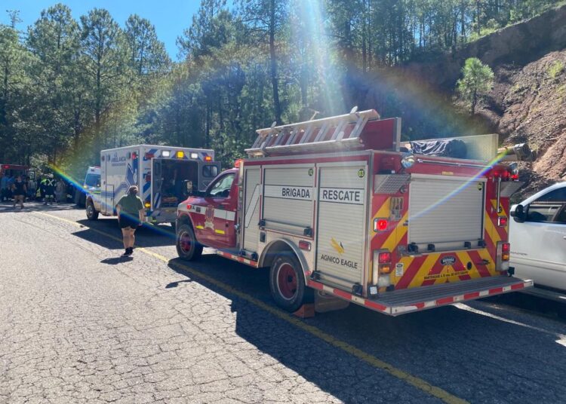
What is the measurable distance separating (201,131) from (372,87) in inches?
561

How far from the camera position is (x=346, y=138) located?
542 cm

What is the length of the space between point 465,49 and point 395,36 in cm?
631

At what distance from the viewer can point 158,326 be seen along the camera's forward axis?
5.44 m

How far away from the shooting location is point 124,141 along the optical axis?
1378 inches

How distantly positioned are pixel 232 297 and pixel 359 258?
2.68 metres

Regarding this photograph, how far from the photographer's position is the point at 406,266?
198 inches

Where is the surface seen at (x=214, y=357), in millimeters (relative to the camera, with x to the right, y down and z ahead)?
(-704, 1606, 4551)

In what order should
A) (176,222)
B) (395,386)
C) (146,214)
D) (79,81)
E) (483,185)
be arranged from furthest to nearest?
1. (79,81)
2. (146,214)
3. (176,222)
4. (483,185)
5. (395,386)

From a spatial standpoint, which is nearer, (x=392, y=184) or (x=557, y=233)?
(x=392, y=184)

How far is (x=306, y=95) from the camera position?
1185 inches

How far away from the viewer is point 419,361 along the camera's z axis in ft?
14.7

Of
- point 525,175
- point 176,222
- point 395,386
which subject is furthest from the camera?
point 525,175

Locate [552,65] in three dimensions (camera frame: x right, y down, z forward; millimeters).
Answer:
(15227, -7710, 25000)

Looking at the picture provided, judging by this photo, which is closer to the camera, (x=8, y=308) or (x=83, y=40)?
(x=8, y=308)

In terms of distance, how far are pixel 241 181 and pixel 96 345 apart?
3343mm

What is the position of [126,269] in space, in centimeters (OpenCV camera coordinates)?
(-307, 132, 865)

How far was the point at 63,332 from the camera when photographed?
521 centimetres

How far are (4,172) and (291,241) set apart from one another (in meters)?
33.2

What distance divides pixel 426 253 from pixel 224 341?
100 inches

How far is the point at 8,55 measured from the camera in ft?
142

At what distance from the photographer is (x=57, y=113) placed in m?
35.1

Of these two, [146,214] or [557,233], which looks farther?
[146,214]
